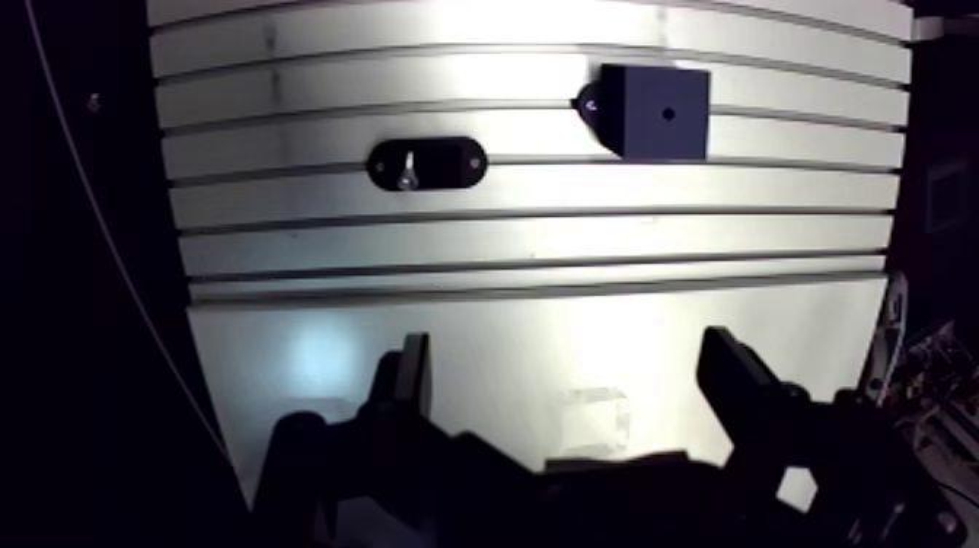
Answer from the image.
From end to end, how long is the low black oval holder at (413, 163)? 105 mm
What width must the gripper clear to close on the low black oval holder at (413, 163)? 45 mm
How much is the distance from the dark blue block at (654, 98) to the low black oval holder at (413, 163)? 208 mm
